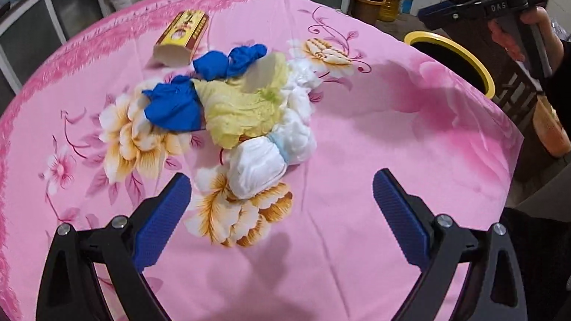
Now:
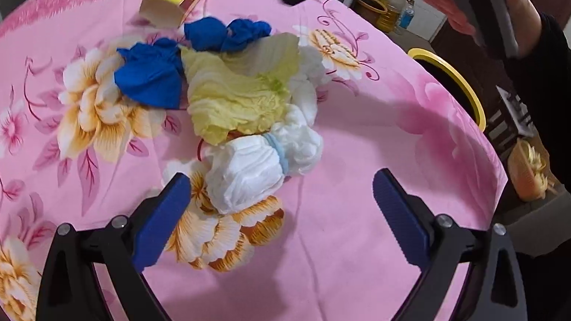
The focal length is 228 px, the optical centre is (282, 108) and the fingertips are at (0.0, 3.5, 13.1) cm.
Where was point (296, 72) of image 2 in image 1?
[286, 82]
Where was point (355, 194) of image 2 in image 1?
[354, 173]
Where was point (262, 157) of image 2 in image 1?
[264, 150]
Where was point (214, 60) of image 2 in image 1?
[221, 85]
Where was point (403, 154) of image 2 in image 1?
[400, 133]
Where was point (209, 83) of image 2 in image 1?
[218, 104]
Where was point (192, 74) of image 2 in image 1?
[206, 99]
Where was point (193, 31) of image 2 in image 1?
[201, 65]
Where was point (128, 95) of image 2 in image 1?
[158, 125]
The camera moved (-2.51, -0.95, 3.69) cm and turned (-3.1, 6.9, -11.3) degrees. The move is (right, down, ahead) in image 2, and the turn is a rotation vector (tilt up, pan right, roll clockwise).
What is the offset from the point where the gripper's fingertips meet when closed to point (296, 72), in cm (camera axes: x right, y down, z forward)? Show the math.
Same point in image 1: (286, 82)
Lens distortion: small
Corrected for the turn = (286, 82) rotated by (3.1, -6.9, 11.3) degrees = (265, 68)
Parallax in x = 265 - 296 = -31 px
Pixels from centre = 265 - 282 = -17 px
Depth = (focal length * move right - pixels from centre * move ahead) / parallax = (228 * (-2.51) - (-17) * 3.69) / (-31) = (-572.28 - (-62.73)) / (-31) = -509.55 / (-31) = 16.4 cm
Right of the camera = (x - centre x) * depth / focal length = (296 - 282) * 16.4 / 228 = 1.0 cm
Down from the camera = (y - centre y) * depth / focal length = (72 - 108) * 16.4 / 228 = -2.6 cm
Offset = (right, down, depth) - fingertips = (1.0, -2.6, 16.4) - (0.0, 3.5, 13.1) = (1.0, -6.1, 3.3) cm
Between the fingers? no
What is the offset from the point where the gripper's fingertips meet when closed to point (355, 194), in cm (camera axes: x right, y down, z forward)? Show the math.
Same point in image 1: (354, 173)
Lens distortion: small
Corrected for the turn = (354, 173) rotated by (3.1, -6.9, 11.3) degrees = (312, 168)
Parallax in x = 312 - 355 = -43 px
Pixels from centre = 312 - 282 = 30 px
Depth = (focal length * move right - pixels from centre * move ahead) / parallax = (228 * (-2.51) - 30 * 3.69) / (-43) = (-572.28 - 110.7) / (-43) = -682.98 / (-43) = 15.9 cm
Right of the camera ≈ 5.6 cm
Down from the camera ≈ 6.6 cm
Offset = (right, down, depth) - fingertips = (5.6, 6.6, 15.9) - (0.0, 3.5, 13.1) = (5.6, 3.1, 2.8) cm
Between the fingers? no
